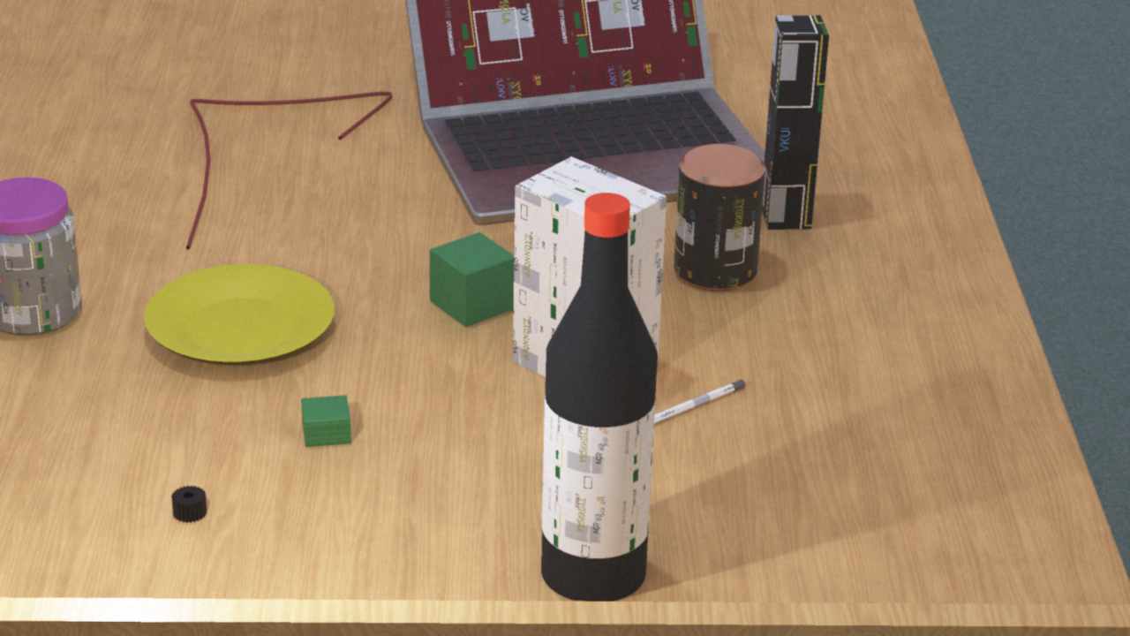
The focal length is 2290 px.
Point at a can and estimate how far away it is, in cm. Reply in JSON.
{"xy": [719, 216], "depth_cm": 194.9}
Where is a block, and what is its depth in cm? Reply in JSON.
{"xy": [471, 278], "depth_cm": 190.8}
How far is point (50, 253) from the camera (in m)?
1.867
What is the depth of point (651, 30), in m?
2.299
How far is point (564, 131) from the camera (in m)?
2.220
